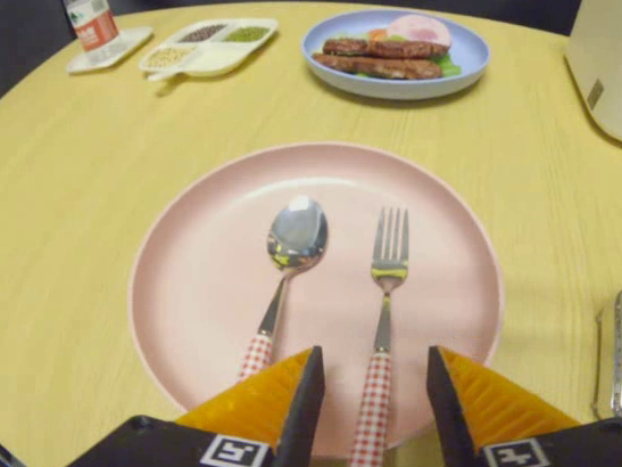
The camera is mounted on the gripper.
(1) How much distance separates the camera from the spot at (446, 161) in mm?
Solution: 259
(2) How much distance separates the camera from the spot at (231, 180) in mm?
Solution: 232
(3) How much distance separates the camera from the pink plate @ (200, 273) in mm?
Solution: 211
